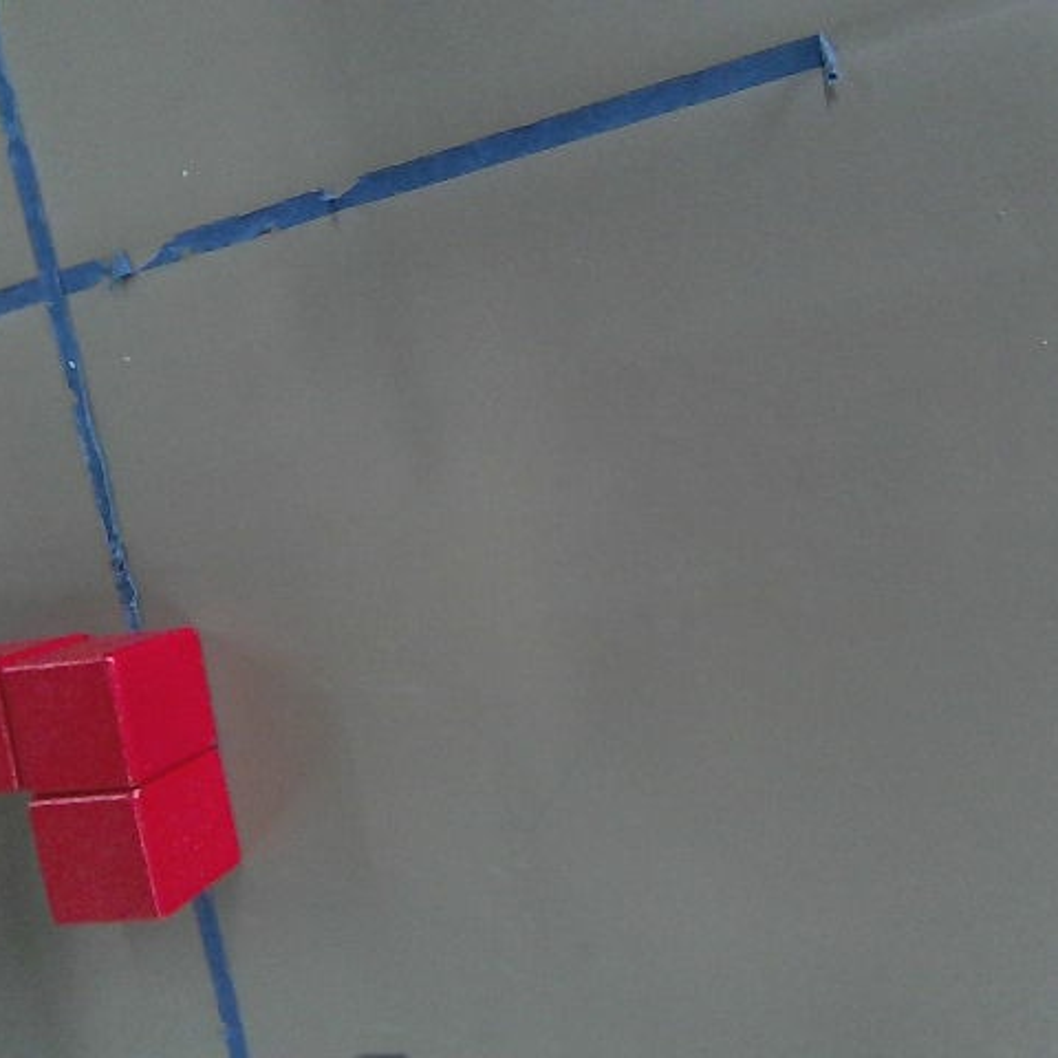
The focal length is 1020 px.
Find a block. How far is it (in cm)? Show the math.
Position in the image: (126, 854)
Endpoints: (124, 791), (157, 915)
Apparent span = √((157 - 124)² + (915 - 791)²) = 128 px
Actual span ≈ 4.6 cm
Depth = focal length · actual span / apparent span = 1020 · 4.6 / 128 = 36.7 cm
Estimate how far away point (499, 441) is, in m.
0.37
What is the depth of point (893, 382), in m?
0.33
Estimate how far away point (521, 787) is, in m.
0.38
